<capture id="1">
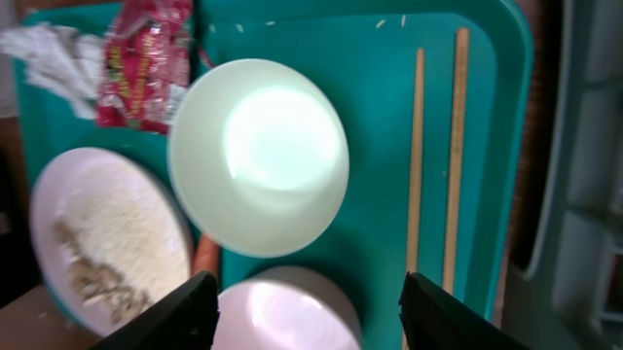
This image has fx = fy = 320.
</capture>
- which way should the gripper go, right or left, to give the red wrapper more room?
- Right.
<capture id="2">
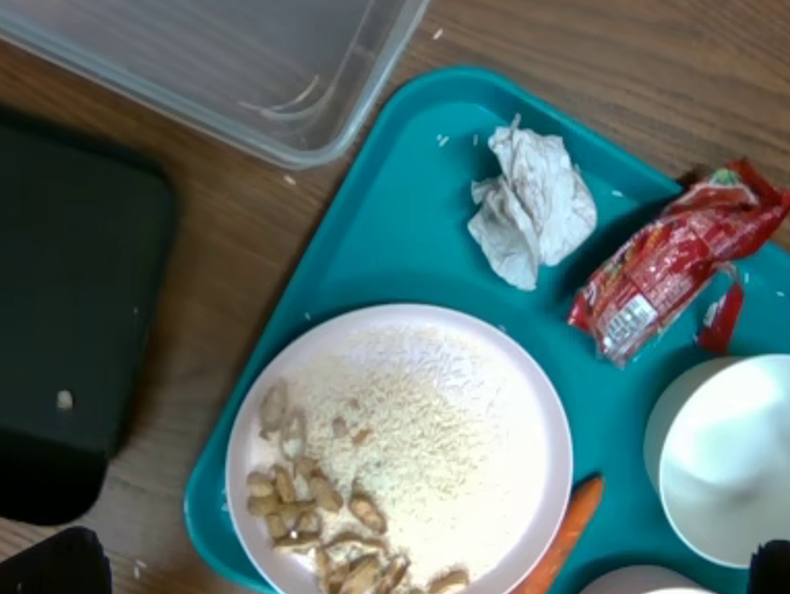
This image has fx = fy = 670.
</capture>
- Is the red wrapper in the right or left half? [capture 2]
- Right.
